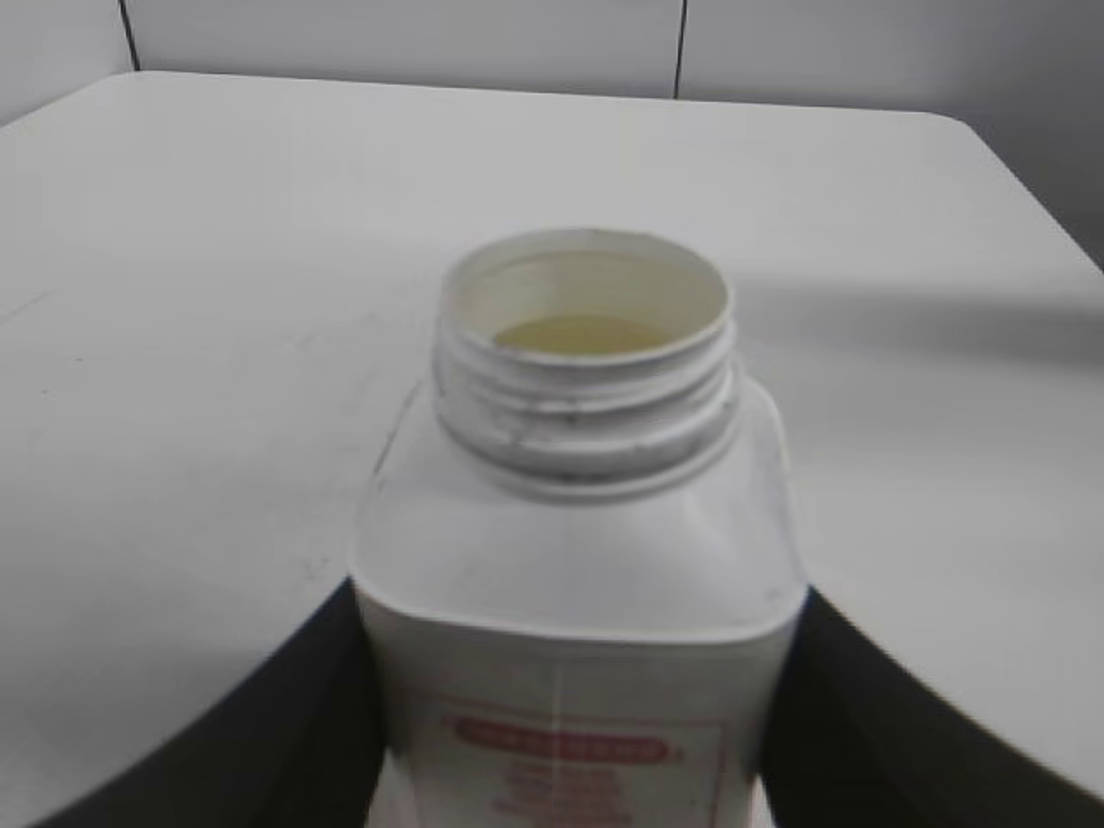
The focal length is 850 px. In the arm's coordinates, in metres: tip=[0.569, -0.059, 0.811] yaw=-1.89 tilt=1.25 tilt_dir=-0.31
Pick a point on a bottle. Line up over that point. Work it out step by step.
Bottle: at (580, 578)
Spot straight below the gripper: (571, 636)
Error right in the picture ≈ 0.001 m
Error up in the picture ≈ -0.010 m (as if seen from straight overhead; perspective puts the point's pixel above the landing spot)
Picture right, in the arm's axes = (cos(yaw), sin(yaw)) = (cos(-1.89), sin(-1.89)) = (-0.314, -0.949)
Picture up, in the arm's axes = (-sin(yaw), cos(yaw)) = (0.949, -0.314)
Move = error right × picture right + error up × picture up = 0.001 × (-0.314, -0.949) + (-0.010) × (0.949, -0.314) = (-0.010, 0.002) m
Target = tip + move = (0.569, -0.059) + (-0.010, 0.002) = (0.559, -0.057) m
Length of the move = √((-0.010)² + 0.002²) = 0.010 m
Lined up to begin with (within 0.02 m)? 0.010 < 0.02, so yes
